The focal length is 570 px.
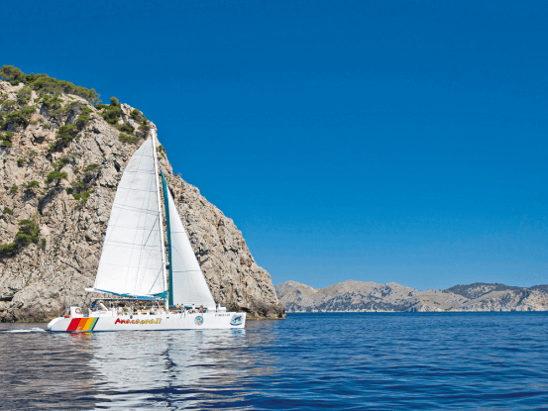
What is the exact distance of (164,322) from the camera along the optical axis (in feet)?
139

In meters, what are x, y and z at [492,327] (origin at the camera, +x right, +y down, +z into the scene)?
(22.00, 12.33, 58.58)

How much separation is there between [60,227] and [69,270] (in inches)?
306

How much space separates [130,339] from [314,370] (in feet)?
59.8

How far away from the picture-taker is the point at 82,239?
68.6 meters

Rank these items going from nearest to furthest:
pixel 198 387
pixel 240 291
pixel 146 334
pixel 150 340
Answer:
1. pixel 198 387
2. pixel 150 340
3. pixel 146 334
4. pixel 240 291

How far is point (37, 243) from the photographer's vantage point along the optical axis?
69.5 meters

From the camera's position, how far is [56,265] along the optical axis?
6622 cm

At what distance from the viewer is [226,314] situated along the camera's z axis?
44511mm

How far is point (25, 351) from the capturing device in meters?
24.7

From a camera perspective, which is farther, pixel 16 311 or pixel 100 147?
pixel 100 147

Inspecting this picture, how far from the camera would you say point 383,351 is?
2694 cm

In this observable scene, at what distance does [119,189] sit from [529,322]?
59.6 meters

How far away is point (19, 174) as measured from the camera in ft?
247

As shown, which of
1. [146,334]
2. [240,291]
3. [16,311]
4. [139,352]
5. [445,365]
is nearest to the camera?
[445,365]

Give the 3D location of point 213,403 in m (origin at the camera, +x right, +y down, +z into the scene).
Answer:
(-1.31, 4.28, 12.27)

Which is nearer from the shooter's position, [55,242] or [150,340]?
[150,340]

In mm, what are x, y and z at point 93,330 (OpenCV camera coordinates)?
(-13346, 9231, 41628)

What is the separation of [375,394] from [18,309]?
58.8 meters

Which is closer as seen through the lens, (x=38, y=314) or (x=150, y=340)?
(x=150, y=340)

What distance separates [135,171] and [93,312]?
36.8 feet

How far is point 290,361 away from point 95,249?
51.9 m

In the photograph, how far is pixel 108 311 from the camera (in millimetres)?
42784
